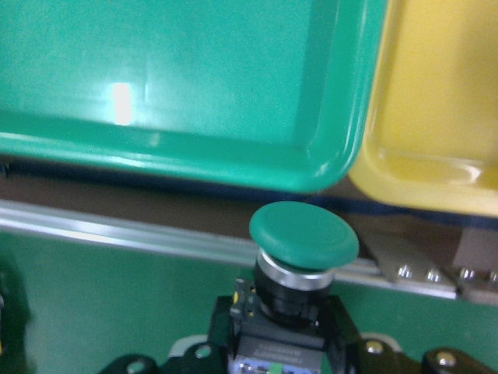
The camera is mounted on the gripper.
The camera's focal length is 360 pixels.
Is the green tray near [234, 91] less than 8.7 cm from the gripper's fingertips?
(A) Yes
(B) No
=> B
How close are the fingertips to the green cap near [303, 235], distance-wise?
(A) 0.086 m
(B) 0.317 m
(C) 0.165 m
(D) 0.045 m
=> D
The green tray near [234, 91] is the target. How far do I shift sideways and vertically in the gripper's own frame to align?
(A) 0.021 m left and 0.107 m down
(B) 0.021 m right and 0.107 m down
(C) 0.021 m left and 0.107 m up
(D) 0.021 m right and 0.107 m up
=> C
